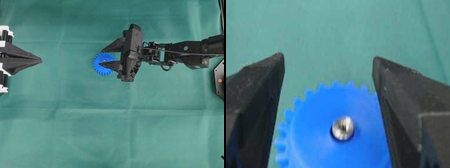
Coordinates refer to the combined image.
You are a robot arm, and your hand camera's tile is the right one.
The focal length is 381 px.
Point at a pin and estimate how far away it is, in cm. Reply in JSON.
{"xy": [342, 128], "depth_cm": 21.2}
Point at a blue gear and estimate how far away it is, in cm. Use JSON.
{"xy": [323, 141], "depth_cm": 20.9}
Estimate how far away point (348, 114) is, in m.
0.217
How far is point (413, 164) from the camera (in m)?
0.117
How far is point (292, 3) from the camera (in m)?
0.318
